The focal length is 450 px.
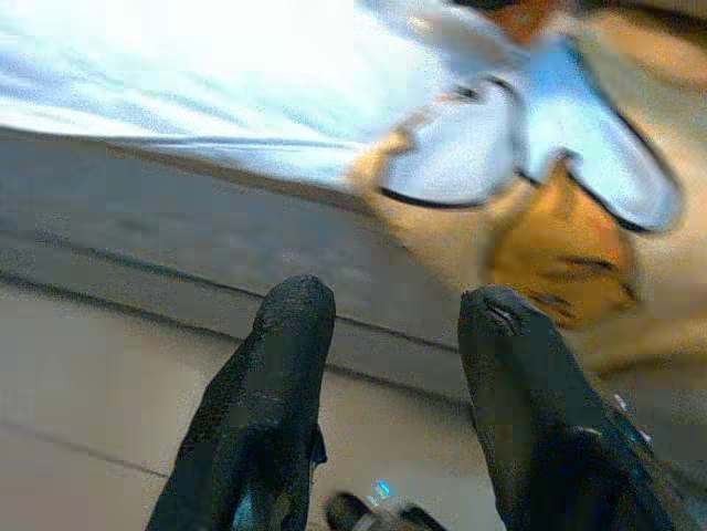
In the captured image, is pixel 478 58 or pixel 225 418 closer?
pixel 225 418

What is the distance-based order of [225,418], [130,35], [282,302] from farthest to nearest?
[130,35], [282,302], [225,418]

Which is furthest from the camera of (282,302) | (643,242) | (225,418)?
(643,242)

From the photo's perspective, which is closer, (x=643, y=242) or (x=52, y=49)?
(x=643, y=242)

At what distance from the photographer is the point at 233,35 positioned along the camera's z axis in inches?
14.77

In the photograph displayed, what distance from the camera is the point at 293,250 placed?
1.530ft

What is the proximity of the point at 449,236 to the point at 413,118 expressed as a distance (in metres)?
0.092

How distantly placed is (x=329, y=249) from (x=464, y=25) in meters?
0.231

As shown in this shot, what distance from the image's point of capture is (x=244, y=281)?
1.852 feet

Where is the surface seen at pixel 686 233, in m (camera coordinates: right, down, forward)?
(0.233, -0.024, 0.313)

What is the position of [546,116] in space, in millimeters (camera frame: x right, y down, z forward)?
(140, -113, 329)

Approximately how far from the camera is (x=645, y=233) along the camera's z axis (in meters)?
0.316

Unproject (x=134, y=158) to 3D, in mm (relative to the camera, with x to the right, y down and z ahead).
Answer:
(-201, -98, 396)

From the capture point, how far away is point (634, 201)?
315 millimetres

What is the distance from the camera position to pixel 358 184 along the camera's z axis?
1.091 ft

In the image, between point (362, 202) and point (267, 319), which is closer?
point (267, 319)

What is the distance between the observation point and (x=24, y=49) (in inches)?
15.12

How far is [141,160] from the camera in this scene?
397 mm

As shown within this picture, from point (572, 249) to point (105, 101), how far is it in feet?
1.318

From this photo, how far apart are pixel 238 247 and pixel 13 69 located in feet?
0.822

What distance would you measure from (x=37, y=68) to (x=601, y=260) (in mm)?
496

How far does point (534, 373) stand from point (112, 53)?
441 millimetres

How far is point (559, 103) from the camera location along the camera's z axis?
1.088ft
